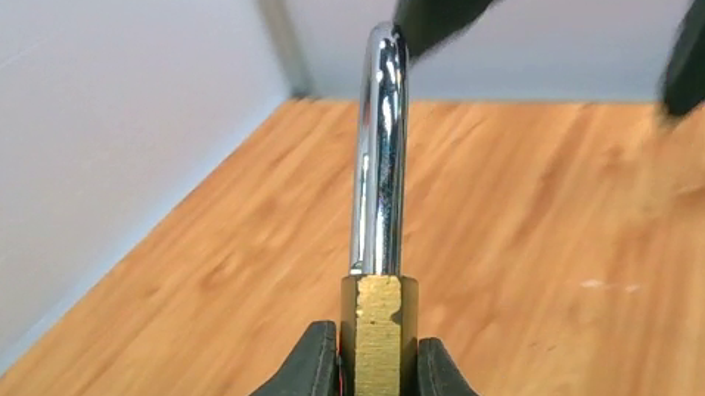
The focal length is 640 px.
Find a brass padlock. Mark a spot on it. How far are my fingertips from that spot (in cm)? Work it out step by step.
Where the fingertips would meet: pixel (379, 346), depth ≈ 14.9 cm
Brass padlock: pixel (378, 290), depth ≈ 11.7 cm
Forward = object depth − fingertip depth = 11.7 − 14.9 = -3.2 cm
Right of the fingertips ≈ 0.0 cm
Down from the fingertips ≈ -1.4 cm
Distance = √(forward² + right² + down²) = √((-3.2)² + 0.0² + (-1.4)²) = 3.5 cm
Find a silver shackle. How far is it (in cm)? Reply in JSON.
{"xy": [382, 105], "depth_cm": 13.0}
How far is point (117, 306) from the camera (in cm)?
67.4
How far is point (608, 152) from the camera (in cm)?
65.6
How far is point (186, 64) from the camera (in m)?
0.82
